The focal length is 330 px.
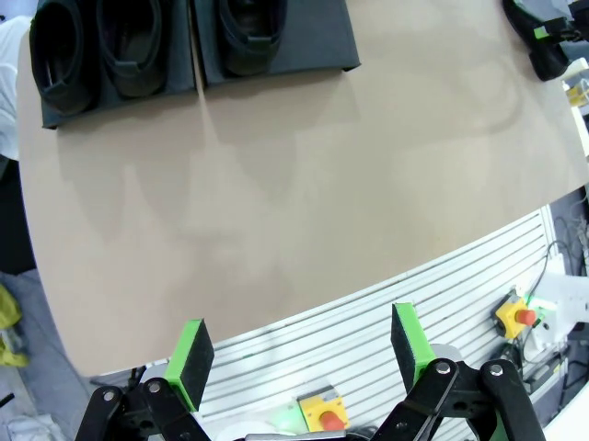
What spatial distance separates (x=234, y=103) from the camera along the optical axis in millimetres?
448

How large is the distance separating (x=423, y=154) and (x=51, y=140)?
1.901ft

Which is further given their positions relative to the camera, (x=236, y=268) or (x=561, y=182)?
(x=561, y=182)

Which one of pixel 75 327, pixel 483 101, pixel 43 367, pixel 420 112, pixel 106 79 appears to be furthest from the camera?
pixel 43 367

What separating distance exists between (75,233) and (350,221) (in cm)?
39.0

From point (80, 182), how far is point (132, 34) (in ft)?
0.694

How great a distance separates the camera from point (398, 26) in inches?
20.52

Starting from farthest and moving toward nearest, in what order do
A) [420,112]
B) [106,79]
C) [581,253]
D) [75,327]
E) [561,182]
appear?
[581,253] → [561,182] → [420,112] → [75,327] → [106,79]

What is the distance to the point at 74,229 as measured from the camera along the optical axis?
1.277ft

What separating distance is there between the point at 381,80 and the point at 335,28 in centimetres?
13.1

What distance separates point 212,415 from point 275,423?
122mm

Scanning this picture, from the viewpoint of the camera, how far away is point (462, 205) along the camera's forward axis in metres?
0.525

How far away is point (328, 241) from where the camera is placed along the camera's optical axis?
0.468 meters

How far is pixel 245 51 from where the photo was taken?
0.321 metres

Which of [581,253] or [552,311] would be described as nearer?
[552,311]

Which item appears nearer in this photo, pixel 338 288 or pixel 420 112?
pixel 338 288

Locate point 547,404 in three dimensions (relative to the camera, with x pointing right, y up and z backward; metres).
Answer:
(1.916, -1.376, -1.767)

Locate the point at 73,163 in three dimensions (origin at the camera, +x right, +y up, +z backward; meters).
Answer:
(-0.315, 0.087, -0.392)

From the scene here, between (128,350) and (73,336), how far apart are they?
3.44 inches

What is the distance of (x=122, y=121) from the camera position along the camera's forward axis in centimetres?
41.1

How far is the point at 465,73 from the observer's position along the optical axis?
0.550m

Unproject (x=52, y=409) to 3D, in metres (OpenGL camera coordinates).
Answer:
(-1.129, -0.851, -1.073)

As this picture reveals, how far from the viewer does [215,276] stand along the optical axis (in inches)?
16.99
